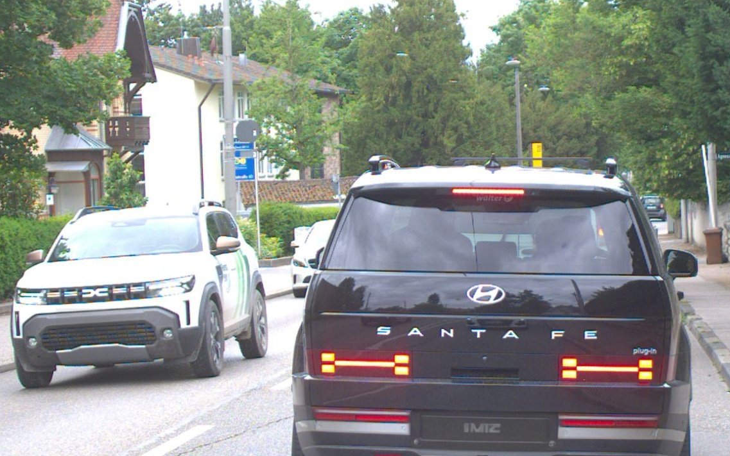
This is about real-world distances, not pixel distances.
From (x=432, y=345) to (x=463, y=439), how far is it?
428mm

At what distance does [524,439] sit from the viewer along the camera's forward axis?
957 centimetres

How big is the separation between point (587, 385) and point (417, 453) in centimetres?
79

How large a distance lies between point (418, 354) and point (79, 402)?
913 cm

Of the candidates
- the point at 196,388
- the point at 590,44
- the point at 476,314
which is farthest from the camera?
the point at 590,44

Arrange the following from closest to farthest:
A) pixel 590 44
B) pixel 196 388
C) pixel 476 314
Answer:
pixel 476 314 → pixel 196 388 → pixel 590 44

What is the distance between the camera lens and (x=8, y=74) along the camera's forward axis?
128 feet

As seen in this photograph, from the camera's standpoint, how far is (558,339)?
9.45 metres

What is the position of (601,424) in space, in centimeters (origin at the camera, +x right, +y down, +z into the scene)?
(102, 84, 947)

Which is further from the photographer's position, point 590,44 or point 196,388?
point 590,44

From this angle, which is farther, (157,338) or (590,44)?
(590,44)

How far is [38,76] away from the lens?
40.7 meters

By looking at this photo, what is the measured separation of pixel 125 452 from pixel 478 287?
4782mm

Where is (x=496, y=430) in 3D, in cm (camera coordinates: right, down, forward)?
(57, 86, 945)

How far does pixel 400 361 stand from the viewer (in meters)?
9.55

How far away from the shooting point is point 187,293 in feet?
65.3

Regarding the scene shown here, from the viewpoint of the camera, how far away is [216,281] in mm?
20063

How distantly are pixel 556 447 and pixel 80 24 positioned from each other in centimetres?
3040

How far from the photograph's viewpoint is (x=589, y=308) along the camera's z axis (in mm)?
9444

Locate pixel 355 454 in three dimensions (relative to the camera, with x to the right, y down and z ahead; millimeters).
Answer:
(-42, 981, 9586)

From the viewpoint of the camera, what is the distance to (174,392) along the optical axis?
18413 millimetres

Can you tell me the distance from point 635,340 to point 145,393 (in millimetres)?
9774
